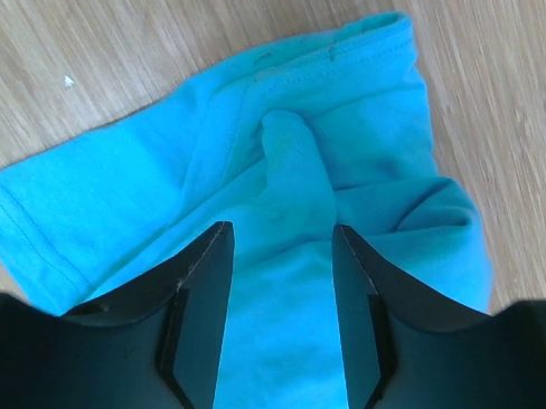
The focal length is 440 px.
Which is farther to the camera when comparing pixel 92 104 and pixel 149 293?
pixel 92 104

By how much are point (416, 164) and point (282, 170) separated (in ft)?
0.210

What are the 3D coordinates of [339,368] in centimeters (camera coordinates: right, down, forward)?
(2.9, 7.0, 19.1)

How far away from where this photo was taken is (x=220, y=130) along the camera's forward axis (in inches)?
7.50

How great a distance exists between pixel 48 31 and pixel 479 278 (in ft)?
0.649

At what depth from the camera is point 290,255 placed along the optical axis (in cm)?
17.5

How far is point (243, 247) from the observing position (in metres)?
0.179

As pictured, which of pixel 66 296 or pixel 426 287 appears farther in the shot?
pixel 66 296

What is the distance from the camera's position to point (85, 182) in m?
0.201

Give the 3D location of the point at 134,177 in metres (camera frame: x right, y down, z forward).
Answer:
(-0.062, -0.013, 0.200)

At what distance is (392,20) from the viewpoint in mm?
178

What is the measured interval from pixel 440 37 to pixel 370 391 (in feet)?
0.561

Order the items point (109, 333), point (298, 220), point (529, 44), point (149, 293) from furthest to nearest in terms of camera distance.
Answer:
point (529, 44)
point (298, 220)
point (149, 293)
point (109, 333)

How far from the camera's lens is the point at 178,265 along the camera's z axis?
0.338 ft

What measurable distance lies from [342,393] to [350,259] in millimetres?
110

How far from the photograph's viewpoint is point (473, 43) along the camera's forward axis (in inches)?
7.82

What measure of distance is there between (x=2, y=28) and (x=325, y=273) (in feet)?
0.542

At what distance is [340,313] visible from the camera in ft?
0.417

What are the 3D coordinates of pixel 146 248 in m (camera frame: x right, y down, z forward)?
(-0.057, 0.020, 0.199)

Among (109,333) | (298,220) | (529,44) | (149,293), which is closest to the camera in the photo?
(109,333)

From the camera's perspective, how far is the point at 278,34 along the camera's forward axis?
0.189m

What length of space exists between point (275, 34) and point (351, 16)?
35mm
